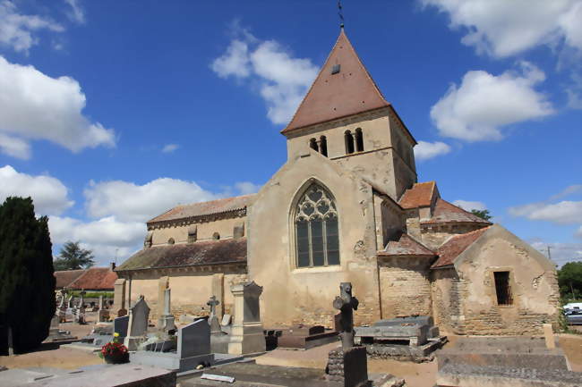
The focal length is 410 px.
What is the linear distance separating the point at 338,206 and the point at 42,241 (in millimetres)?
12427

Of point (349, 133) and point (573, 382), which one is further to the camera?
point (349, 133)

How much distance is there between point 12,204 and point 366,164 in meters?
16.7

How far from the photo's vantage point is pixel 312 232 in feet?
63.3

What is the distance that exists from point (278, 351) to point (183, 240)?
16.2 metres

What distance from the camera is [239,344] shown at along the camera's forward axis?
12836 mm

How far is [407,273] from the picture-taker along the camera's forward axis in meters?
17.0

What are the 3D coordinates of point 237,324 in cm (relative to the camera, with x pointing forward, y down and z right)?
(1326, 429, -173)

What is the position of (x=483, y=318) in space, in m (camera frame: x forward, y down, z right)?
(15.55, 4.79, 7.37)

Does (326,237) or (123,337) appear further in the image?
(326,237)

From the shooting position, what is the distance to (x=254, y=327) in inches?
528

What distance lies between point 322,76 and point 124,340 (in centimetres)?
1980

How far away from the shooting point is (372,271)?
17203mm

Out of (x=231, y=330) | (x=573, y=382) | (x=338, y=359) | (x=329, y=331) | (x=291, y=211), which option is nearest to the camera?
(x=573, y=382)

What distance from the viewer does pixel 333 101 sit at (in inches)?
978

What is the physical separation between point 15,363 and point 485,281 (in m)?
16.8

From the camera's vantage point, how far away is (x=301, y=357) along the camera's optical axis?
12.3 m

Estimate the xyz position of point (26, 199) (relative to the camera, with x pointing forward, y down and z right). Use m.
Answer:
(16.42, 0.25, -10.67)

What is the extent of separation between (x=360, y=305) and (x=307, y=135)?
37.5ft

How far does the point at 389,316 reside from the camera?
54.7 ft

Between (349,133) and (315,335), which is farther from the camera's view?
(349,133)

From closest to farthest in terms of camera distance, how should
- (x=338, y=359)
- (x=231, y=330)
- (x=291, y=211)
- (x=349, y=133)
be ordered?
(x=338, y=359) < (x=231, y=330) < (x=291, y=211) < (x=349, y=133)

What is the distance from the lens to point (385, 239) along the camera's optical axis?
17.7 metres
